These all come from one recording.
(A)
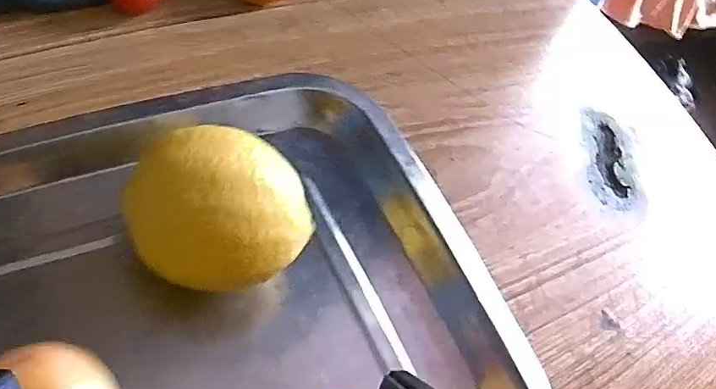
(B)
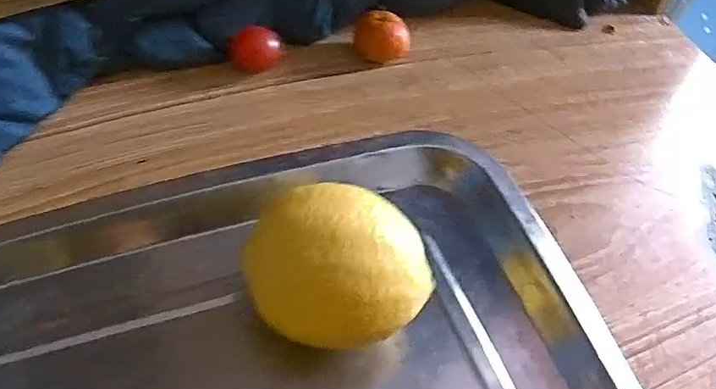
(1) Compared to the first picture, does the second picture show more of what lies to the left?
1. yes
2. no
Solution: 1.
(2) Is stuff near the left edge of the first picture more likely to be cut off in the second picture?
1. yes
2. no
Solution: 2.
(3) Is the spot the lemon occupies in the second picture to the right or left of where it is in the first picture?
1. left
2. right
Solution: 2.
